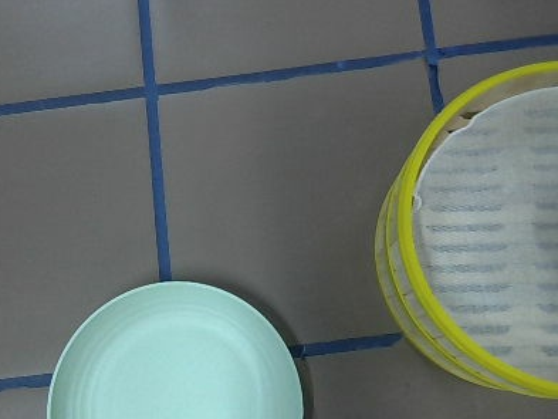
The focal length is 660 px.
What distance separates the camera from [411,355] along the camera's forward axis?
1.742 ft

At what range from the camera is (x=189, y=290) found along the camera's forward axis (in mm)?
523

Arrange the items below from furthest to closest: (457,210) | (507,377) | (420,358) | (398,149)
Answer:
(398,149), (420,358), (457,210), (507,377)

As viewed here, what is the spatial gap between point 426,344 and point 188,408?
0.194 m

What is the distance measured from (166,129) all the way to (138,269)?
124 mm

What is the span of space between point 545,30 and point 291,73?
0.728ft

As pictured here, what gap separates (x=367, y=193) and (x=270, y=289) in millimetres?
114

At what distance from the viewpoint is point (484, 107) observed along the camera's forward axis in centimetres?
46.2

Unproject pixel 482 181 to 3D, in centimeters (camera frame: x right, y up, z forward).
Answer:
(14.1, 1.9, 47.0)

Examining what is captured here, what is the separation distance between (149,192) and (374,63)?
0.225 meters

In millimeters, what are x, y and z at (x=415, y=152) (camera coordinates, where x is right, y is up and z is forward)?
(90, 37, 443)

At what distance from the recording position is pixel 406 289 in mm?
449

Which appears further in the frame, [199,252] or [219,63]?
[219,63]

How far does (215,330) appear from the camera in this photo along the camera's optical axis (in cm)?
53.0

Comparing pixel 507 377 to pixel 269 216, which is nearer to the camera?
pixel 507 377

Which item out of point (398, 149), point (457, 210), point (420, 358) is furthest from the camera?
point (398, 149)

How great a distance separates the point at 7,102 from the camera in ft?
1.916

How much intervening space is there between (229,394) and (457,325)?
189mm

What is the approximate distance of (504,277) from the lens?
1.499ft

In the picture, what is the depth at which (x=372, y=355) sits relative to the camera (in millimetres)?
531

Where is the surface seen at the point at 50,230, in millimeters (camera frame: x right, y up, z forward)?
(-196, -18, 557)

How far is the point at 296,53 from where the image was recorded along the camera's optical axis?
0.591 metres

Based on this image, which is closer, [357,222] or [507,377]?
[507,377]
